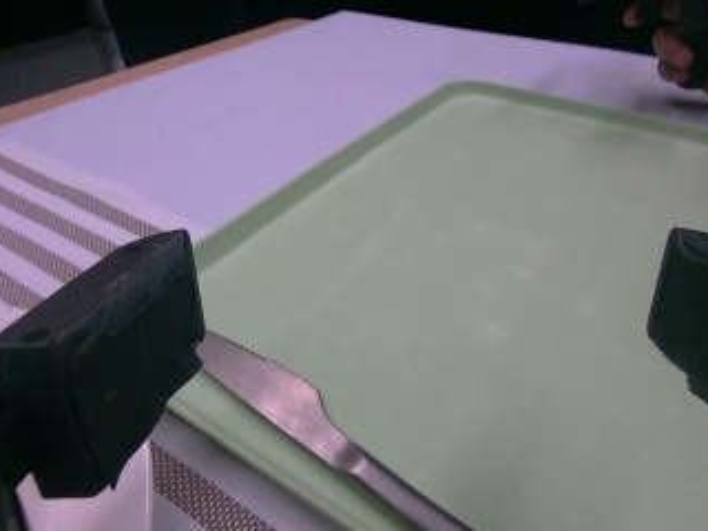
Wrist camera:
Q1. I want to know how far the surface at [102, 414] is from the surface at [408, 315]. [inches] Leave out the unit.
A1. 6.5

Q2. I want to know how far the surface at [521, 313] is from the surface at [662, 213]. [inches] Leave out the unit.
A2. 5.4

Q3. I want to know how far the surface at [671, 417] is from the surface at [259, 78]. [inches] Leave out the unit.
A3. 17.8

